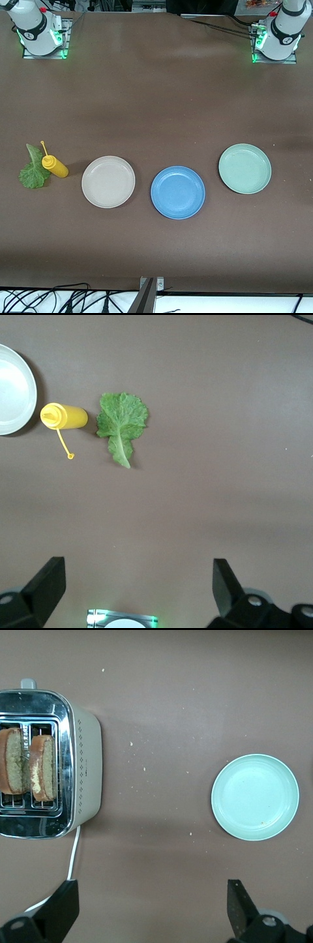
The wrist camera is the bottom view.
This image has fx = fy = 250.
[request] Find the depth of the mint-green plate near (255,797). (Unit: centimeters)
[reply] The mint-green plate near (255,797) sits about 57.0 cm away.
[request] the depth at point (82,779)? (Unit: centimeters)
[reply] It's 45.8 cm away.
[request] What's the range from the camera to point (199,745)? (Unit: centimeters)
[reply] Maybe 57.7 cm.
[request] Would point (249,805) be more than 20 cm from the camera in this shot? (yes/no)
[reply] yes
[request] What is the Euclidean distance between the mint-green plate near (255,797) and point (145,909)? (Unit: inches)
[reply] I'd say 14.9 in.
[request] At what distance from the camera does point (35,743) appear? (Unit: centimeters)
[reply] It's about 37.9 cm away.
